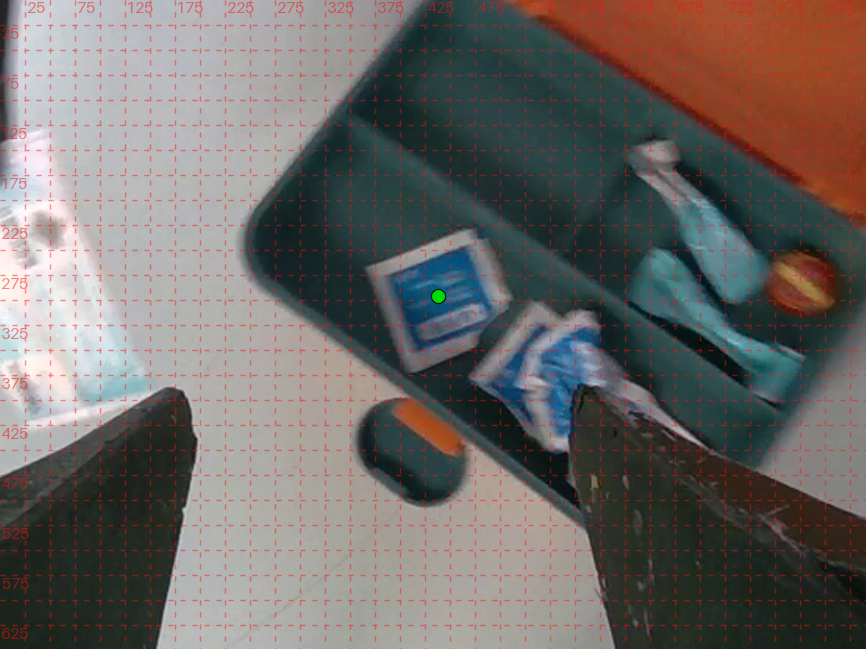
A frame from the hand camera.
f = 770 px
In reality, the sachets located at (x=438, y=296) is 5.3 cm wide.
